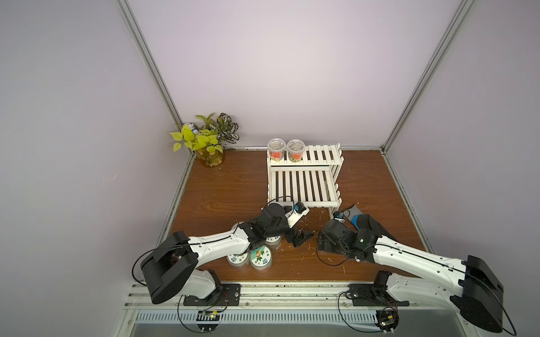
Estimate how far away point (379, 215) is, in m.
0.95
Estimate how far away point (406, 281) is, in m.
0.59
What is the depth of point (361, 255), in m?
0.56
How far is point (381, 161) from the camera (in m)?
1.20
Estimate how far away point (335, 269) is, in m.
0.81
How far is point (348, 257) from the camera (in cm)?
58.9
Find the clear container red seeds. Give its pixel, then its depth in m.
(276, 146), 0.768 m
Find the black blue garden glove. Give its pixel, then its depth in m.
(365, 222), 0.923 m
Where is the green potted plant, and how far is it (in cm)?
(208, 140), 97.8 cm
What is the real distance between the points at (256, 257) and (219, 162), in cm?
59.6
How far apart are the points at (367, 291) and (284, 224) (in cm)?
40.3
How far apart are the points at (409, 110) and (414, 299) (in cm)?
84.5
